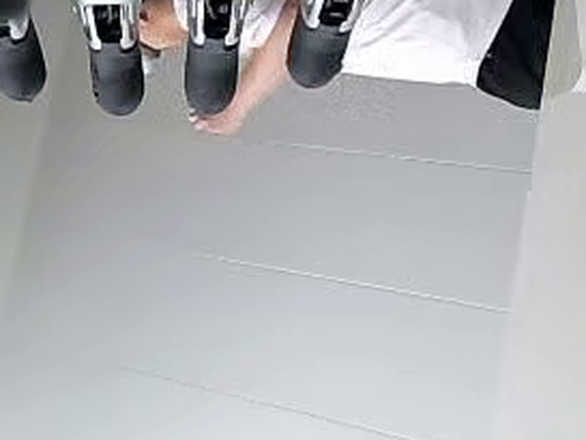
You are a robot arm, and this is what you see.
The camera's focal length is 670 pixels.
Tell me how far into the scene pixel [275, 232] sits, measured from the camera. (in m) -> 1.49
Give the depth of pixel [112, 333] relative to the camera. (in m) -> 1.55
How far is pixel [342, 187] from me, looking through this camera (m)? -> 1.47
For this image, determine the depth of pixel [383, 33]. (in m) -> 1.19
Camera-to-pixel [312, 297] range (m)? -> 1.46
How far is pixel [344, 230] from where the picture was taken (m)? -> 1.46
